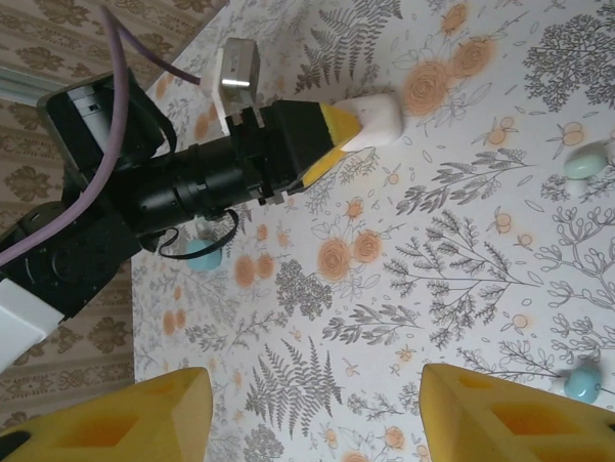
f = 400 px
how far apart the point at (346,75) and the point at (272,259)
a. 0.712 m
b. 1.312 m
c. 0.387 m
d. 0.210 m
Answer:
d
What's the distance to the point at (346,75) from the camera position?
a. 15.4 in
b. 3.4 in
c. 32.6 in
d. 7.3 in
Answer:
a
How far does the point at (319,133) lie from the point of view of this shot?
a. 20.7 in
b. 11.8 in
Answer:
b
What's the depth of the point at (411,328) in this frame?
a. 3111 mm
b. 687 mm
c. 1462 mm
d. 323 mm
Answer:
d
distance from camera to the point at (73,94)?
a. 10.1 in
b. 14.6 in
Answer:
a
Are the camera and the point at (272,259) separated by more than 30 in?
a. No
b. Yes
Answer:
a
